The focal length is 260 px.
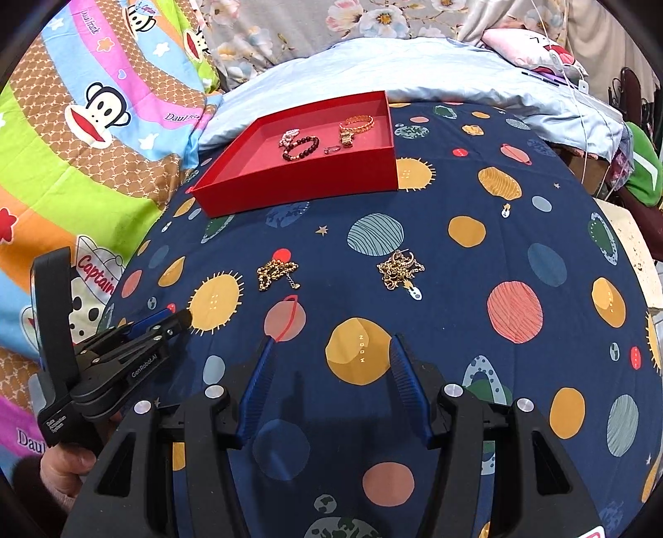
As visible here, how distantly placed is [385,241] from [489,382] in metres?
0.137

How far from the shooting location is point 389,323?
0.170m

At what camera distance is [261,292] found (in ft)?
0.704

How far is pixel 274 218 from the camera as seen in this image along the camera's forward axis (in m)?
0.262

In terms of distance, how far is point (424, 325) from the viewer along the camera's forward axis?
16.2cm

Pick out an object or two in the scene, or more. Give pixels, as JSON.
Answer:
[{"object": "dark beaded bracelet", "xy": [301, 149]}, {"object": "gold link bracelet", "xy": [356, 124]}]

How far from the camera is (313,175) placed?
23.7 cm

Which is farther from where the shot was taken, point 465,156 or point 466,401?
point 465,156

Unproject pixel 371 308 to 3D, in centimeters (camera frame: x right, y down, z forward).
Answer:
(2.7, 2.1, 18.0)

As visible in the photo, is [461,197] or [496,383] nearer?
[496,383]

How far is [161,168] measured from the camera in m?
0.422

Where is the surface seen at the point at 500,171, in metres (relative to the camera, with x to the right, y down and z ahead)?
(0.192, -0.123, 0.229)

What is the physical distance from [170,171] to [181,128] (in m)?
0.153

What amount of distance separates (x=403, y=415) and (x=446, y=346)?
0.169 feet

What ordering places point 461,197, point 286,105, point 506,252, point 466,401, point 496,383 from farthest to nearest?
point 286,105, point 461,197, point 506,252, point 496,383, point 466,401

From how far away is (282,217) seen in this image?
10.19 inches

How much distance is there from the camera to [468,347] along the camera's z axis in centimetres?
14.4

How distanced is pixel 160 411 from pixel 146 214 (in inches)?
18.04
